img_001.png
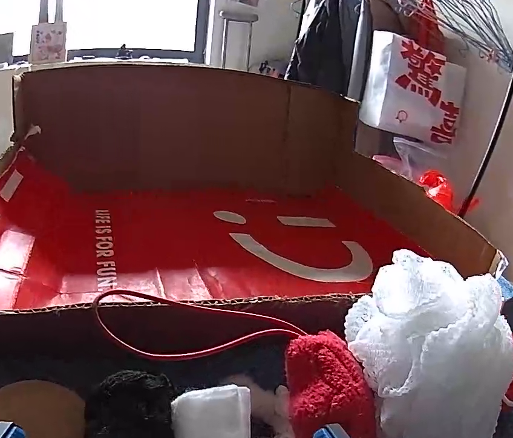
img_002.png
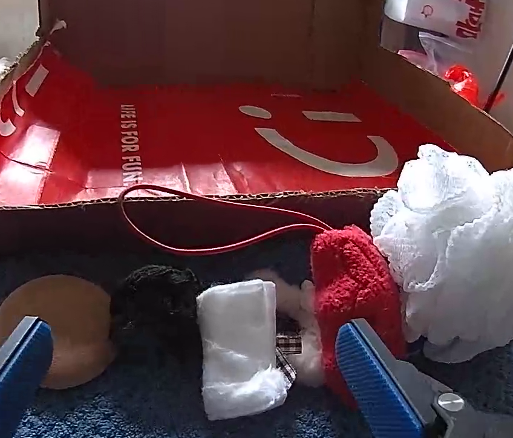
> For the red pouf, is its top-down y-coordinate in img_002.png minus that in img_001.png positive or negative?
negative
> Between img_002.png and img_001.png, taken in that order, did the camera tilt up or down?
up
